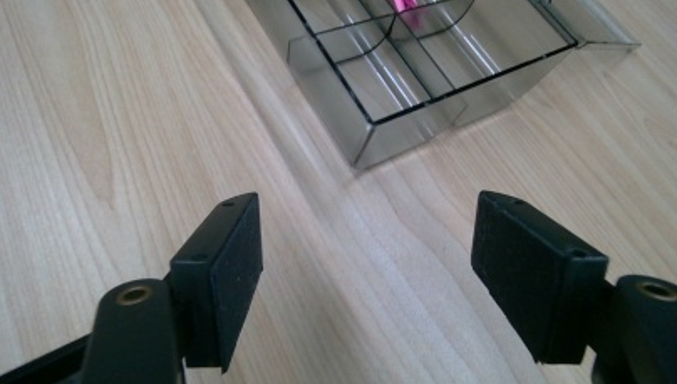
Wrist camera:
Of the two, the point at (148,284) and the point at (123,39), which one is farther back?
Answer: The point at (123,39)
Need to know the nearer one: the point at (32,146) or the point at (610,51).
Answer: The point at (32,146)
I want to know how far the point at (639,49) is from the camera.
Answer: Around 26.3 cm
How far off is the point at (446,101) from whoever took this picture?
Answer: Around 14.5 cm
